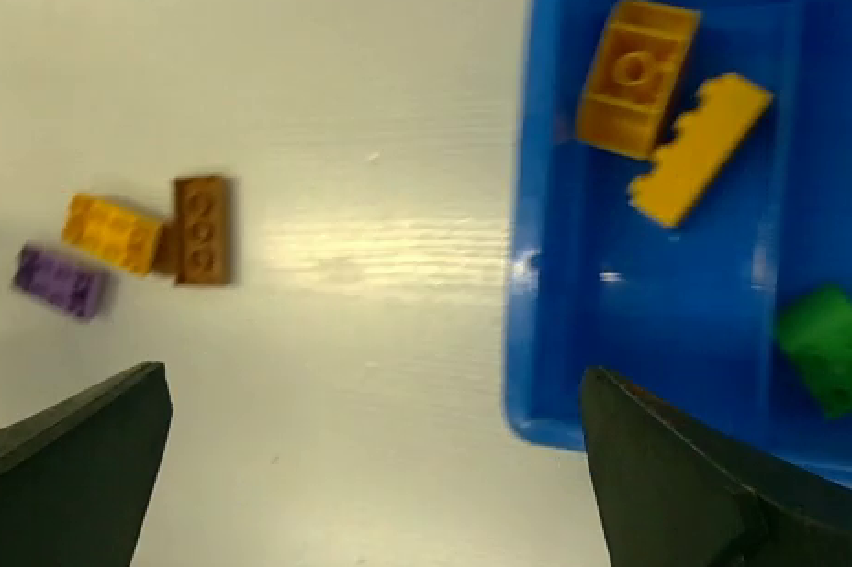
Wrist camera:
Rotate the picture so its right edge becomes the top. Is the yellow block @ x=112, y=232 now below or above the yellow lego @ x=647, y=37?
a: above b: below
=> b
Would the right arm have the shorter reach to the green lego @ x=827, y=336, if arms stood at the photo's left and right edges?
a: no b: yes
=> b
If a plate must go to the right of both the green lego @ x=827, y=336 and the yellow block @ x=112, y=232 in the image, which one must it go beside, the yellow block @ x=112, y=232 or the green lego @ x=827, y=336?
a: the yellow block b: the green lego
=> b
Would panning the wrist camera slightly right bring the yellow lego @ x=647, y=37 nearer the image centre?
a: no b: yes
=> b
